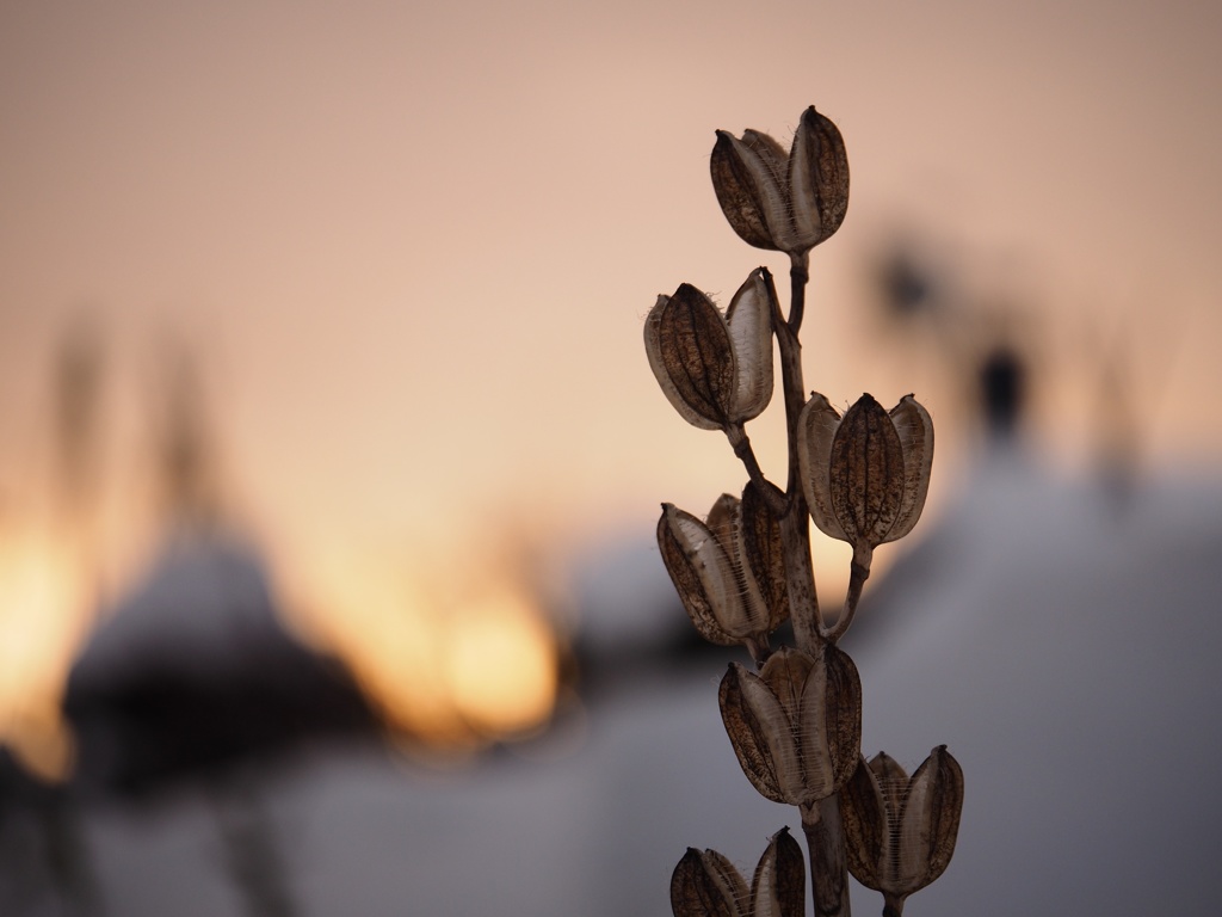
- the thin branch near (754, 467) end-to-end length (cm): 1.8
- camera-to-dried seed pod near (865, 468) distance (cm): 26.6
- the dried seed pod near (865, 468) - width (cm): 2.1
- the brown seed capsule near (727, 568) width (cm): 1.9
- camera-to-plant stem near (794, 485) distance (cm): 27.8
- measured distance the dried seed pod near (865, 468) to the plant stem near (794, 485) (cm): 1.6
